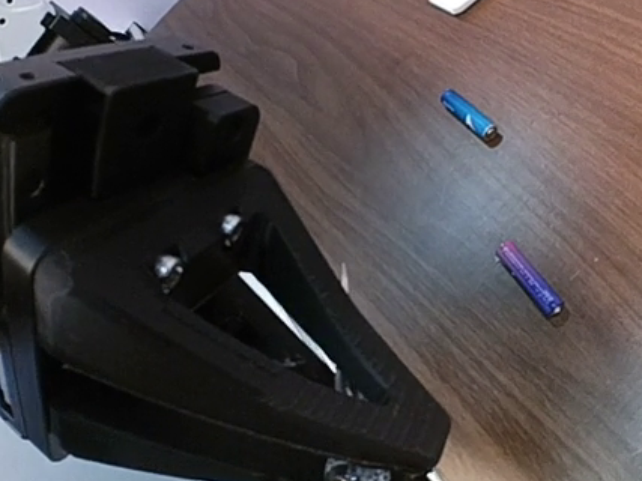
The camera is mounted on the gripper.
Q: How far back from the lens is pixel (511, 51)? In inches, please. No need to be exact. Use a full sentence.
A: Pixel (511, 51) is at a depth of 11 inches.
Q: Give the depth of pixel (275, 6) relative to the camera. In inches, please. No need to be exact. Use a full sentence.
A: The distance between the camera and pixel (275, 6) comes out to 18 inches.
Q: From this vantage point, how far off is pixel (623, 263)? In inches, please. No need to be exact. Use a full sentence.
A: In this image, the depth of pixel (623, 263) is roughly 8 inches.
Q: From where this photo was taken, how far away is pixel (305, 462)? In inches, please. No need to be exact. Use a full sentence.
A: The camera depth at pixel (305, 462) is 4 inches.
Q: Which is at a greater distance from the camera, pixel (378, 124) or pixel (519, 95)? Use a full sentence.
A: Depth comparison of pixel (378, 124) and pixel (519, 95): the farther is pixel (378, 124).
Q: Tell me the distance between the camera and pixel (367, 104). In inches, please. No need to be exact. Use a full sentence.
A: Pixel (367, 104) appears at a camera distance of 13 inches.
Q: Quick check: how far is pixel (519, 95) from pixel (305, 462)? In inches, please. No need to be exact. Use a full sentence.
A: The vector from pixel (519, 95) to pixel (305, 462) has a length of 10 inches.
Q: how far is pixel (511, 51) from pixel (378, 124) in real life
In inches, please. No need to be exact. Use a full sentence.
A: The distance separating pixel (378, 124) and pixel (511, 51) is roughly 4 inches.
